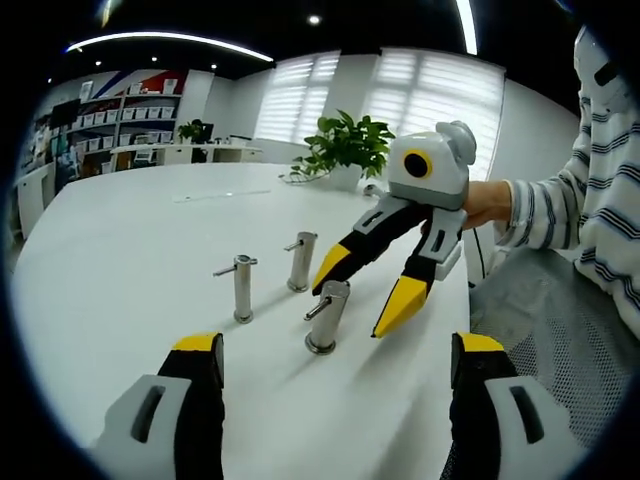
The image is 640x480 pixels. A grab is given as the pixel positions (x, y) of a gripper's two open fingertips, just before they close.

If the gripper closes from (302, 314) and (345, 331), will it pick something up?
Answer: Yes

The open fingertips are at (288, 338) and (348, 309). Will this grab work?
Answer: Yes

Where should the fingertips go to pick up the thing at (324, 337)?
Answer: [[296, 313], [351, 331]]

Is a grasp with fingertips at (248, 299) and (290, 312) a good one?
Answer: No

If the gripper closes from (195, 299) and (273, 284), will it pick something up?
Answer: Yes

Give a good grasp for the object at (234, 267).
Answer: [[220, 285], [256, 299]]

